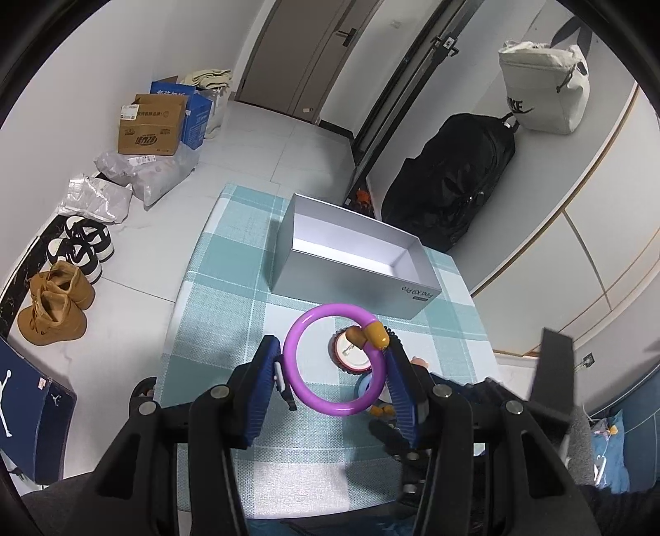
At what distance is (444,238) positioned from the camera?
23.10 inches

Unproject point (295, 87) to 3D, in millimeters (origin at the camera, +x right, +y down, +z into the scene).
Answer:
(-312, -1788, 1833)

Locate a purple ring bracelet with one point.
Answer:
(303, 336)

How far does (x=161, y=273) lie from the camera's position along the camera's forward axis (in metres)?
0.637

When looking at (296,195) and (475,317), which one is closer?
(296,195)

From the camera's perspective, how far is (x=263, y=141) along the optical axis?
1.451 meters

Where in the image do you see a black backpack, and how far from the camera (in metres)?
(449, 185), 0.518 metres

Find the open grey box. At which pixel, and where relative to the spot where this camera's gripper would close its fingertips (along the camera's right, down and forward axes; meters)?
(355, 284), offset (0.026, -0.031, 0.119)

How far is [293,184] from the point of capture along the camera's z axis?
4.047ft

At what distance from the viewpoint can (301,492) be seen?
0.460 feet

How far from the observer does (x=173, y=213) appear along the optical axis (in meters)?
0.783

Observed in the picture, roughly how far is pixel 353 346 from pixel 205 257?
173 millimetres

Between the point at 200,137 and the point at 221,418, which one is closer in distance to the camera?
the point at 221,418

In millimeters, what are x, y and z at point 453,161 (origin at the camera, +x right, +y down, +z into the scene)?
(294, -285, 505)

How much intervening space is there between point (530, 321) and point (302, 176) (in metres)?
1.306

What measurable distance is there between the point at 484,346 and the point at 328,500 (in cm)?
32.8

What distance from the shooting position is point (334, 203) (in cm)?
128.0

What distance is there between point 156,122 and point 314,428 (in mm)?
1054

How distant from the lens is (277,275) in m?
0.239

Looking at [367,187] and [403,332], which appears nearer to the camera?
[403,332]
